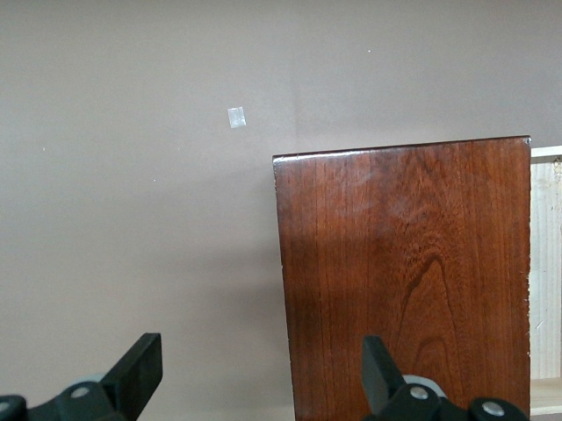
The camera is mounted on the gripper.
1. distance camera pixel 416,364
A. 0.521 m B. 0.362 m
B. 0.362 m
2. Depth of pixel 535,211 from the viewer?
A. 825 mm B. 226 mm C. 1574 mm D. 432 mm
D. 432 mm
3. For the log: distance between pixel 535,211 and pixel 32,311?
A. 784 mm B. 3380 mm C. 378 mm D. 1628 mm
A. 784 mm
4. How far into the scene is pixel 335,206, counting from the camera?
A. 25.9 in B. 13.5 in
B. 13.5 in
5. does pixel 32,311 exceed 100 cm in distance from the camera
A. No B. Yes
A. No
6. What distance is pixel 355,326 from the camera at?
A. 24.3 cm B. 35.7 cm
B. 35.7 cm
